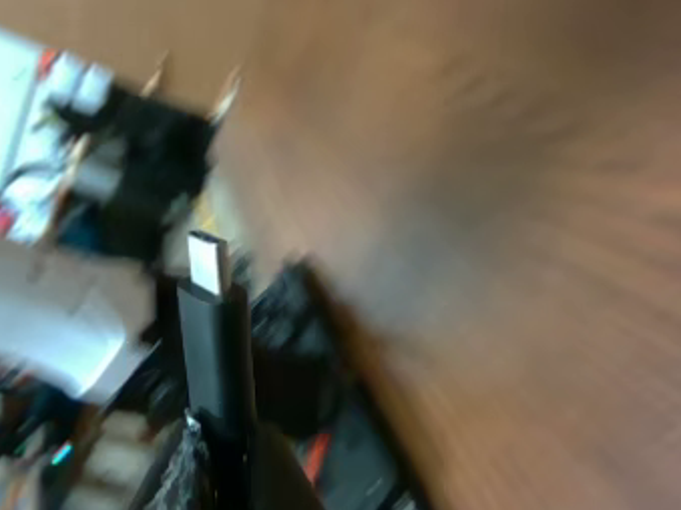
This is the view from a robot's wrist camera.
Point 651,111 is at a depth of 31.9 cm.
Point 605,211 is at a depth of 32.7 cm.
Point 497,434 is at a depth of 34.7 cm.
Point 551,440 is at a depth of 31.9 cm.
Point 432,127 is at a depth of 46.1 cm.
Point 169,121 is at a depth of 345.8 cm.
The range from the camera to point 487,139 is 41.1 cm.
